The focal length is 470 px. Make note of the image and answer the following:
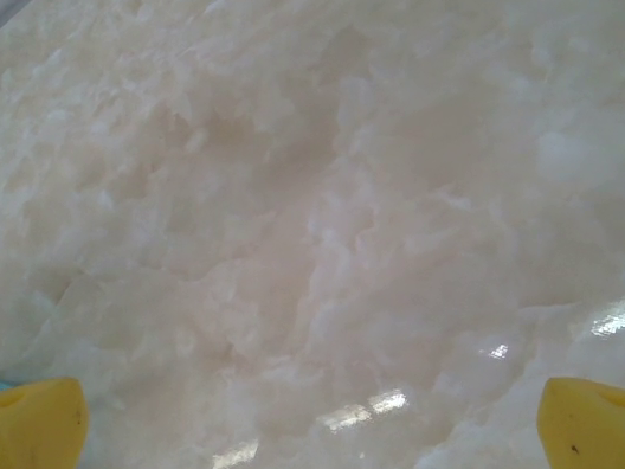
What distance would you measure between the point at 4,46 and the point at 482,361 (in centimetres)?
42.6

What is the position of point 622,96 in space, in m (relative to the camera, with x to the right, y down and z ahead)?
(0.136, -0.061, 0.202)

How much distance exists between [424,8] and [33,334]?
0.315 meters

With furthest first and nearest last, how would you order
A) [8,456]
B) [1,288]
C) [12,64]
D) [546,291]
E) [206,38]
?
[12,64]
[1,288]
[206,38]
[546,291]
[8,456]

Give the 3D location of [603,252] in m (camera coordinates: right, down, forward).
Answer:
(0.123, 0.008, 0.195)

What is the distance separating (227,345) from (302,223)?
78 millimetres

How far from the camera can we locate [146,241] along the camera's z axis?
28.6 cm

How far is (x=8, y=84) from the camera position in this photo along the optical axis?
0.365 m

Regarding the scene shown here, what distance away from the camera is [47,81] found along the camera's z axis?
34.7cm

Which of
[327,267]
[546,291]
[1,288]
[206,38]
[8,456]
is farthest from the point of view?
[1,288]

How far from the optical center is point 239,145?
272mm

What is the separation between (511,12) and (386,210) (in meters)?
0.115

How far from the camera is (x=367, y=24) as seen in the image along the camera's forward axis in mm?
254

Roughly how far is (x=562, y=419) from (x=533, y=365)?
4.87 inches

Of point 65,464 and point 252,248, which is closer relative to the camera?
point 65,464

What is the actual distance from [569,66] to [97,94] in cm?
29.4

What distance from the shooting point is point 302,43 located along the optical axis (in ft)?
0.876

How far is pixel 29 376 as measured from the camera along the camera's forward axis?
12.00 inches

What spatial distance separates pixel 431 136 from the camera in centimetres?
23.1

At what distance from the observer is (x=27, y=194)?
334 mm

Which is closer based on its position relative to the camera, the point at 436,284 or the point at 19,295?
the point at 436,284

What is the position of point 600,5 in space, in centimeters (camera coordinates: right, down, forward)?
(13.3, -10.6, 21.1)

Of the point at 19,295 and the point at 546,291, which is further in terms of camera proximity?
the point at 19,295
